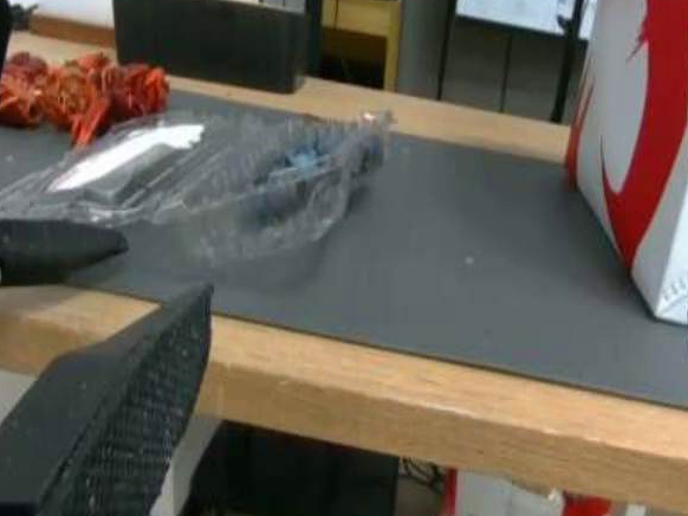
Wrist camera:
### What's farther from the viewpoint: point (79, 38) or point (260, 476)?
Point (260, 476).

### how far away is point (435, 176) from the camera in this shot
That's 51.2 cm.

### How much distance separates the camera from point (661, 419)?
It's about 24.5 cm away.

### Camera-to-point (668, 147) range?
32.3 cm from the camera.

